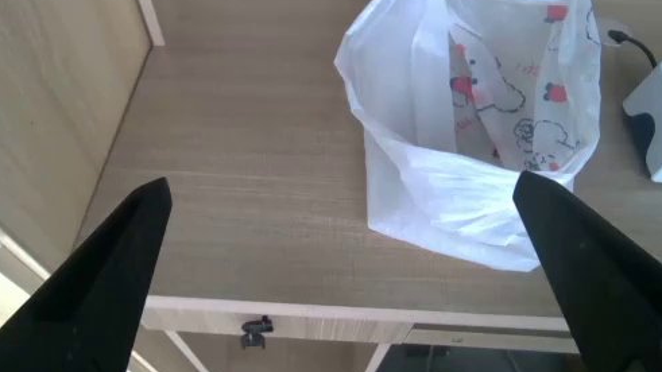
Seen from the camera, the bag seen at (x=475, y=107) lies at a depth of 48.7 centimeters.
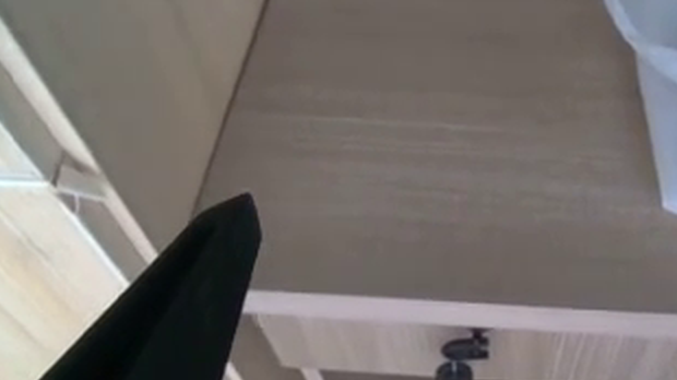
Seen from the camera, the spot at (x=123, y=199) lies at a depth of 36.4 centimeters.
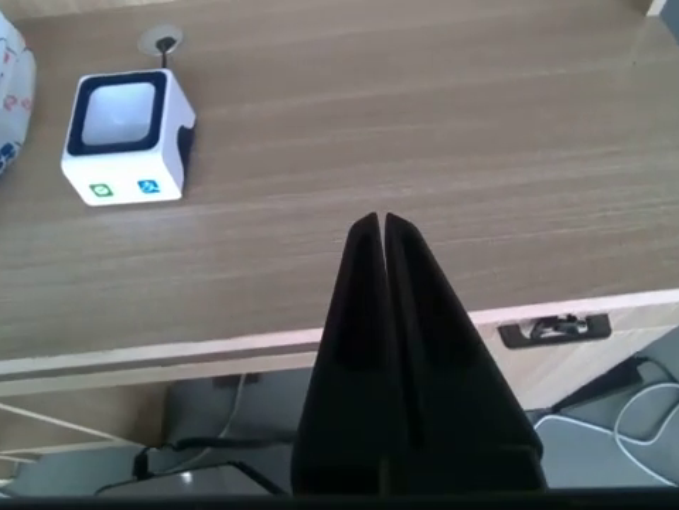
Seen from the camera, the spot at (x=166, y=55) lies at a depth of 51.0 centimeters.
